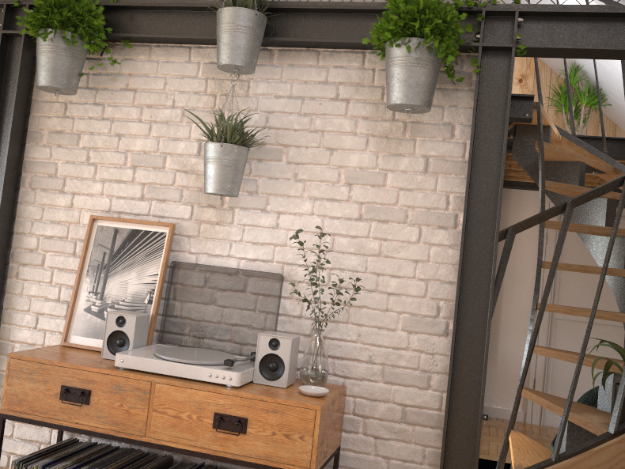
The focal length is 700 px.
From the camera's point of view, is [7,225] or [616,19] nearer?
[616,19]

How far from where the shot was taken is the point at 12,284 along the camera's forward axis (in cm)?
329

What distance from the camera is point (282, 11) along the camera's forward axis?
2.97m

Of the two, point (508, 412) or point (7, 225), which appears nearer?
point (7, 225)

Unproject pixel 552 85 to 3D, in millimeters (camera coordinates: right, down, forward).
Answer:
(2326, -1448, 6734)

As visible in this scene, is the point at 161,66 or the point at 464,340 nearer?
the point at 464,340

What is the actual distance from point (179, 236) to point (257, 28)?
960mm

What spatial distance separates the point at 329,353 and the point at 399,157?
0.85 m

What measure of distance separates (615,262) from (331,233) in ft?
6.48

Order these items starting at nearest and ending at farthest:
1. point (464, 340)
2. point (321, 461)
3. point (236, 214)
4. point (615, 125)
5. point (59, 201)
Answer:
point (321, 461)
point (464, 340)
point (236, 214)
point (59, 201)
point (615, 125)

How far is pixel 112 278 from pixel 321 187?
39.4 inches

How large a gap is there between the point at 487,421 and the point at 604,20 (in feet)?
16.9

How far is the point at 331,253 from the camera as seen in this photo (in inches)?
115

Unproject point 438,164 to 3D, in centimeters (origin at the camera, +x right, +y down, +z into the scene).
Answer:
(51, -28, 282)

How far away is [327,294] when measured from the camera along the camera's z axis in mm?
2911

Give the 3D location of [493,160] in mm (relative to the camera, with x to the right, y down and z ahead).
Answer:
(706, -291, 2729)

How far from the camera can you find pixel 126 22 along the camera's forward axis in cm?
317

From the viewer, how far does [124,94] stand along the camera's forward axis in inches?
126

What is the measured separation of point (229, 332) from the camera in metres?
2.97

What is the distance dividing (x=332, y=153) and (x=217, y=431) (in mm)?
1195

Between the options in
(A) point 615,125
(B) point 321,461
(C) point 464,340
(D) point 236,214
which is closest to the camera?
(B) point 321,461

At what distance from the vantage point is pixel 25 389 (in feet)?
8.92

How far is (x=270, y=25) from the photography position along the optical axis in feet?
9.70
